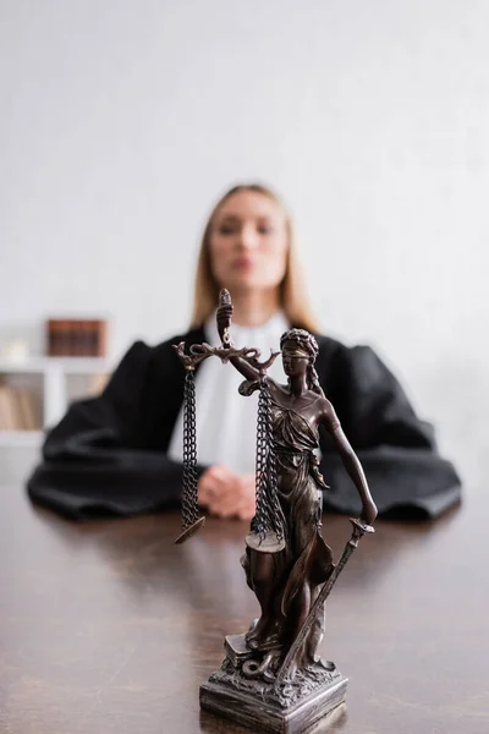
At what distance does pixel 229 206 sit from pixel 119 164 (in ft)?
7.06

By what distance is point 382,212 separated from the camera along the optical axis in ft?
11.6

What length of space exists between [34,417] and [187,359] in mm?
3091

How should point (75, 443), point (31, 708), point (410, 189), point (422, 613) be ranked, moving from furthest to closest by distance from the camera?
point (410, 189), point (75, 443), point (422, 613), point (31, 708)

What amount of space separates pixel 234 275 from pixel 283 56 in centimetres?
232

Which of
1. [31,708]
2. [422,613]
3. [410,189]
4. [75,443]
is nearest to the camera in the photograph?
[31,708]

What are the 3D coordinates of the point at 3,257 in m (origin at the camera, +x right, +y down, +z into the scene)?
(-1.19, -0.54, 3.72)

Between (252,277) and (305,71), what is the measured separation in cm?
228

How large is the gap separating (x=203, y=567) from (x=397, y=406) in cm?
67

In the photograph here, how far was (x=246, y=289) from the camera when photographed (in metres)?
1.68

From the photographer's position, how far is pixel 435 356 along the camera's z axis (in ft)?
11.7

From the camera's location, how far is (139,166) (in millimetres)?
3646

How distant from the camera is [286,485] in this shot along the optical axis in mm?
597

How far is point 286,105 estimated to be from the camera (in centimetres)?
359

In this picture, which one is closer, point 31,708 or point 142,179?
point 31,708

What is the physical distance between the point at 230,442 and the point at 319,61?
2511mm

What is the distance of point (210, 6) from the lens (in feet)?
11.9

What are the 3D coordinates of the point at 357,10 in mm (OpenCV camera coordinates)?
(531, -1672, 3551)

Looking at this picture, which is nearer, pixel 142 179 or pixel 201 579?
pixel 201 579

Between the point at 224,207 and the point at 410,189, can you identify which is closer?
the point at 224,207

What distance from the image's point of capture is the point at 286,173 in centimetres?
361

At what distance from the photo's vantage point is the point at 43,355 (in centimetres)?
368

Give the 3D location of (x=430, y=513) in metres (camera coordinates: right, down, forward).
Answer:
(0.32, 0.25, 1.31)
